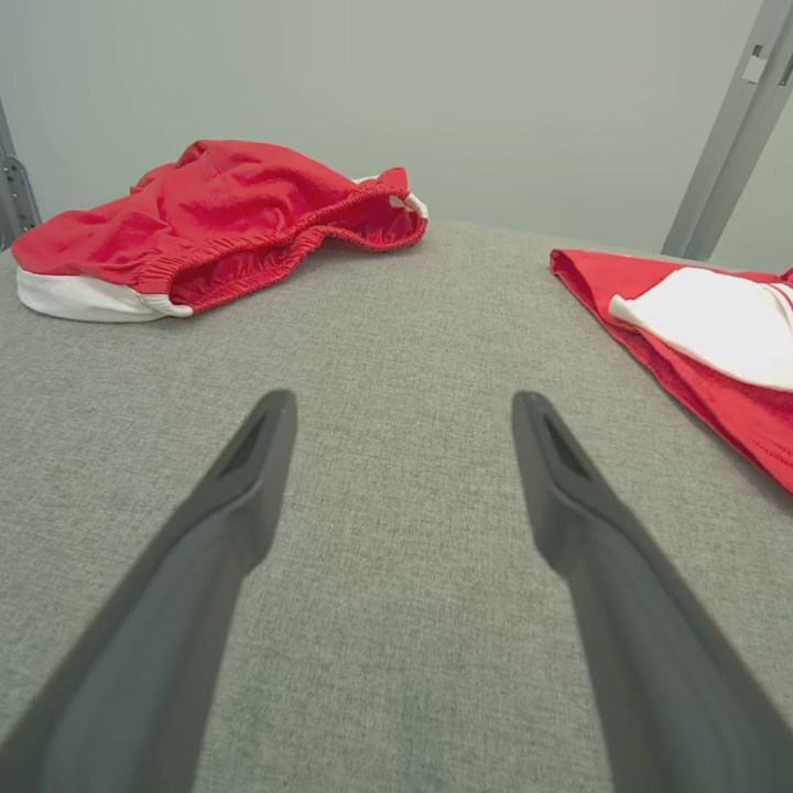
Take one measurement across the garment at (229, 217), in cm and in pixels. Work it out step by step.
Real span ≈ 20.5 cm
Edges: (17, 285), (348, 179)
Span in the image = √((348 - 17)² + (285 - 179)²) = 348 px
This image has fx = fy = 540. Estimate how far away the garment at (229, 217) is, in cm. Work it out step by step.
Distance = focal length × real span / span in the image = 540 × 20.5 / 348 = 31.8 cm
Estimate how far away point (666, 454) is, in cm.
23.3
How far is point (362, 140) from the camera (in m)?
0.669
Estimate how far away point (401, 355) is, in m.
0.268
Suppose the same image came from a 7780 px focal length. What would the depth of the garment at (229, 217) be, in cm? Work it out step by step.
Distance = focal length × real span / span in the image = 7780 × 20.5 / 348 = 458.3 cm
